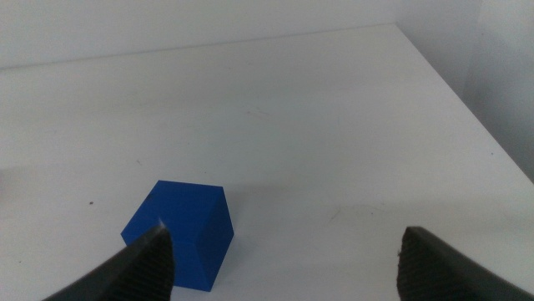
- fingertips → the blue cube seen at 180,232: 121 mm
